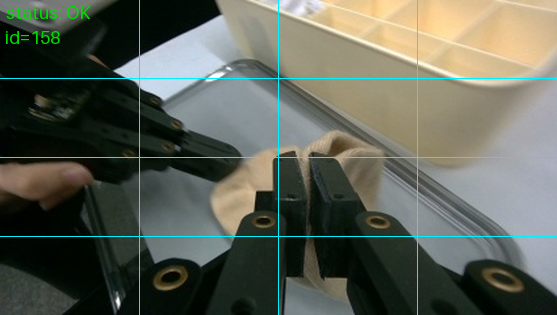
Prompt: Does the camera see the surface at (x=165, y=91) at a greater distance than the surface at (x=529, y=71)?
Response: Yes

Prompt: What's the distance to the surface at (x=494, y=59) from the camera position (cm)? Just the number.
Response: 17.6

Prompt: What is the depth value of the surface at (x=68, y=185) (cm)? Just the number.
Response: 14.5

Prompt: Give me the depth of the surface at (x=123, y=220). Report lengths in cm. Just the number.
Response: 21.6

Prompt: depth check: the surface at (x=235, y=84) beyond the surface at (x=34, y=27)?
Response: Yes

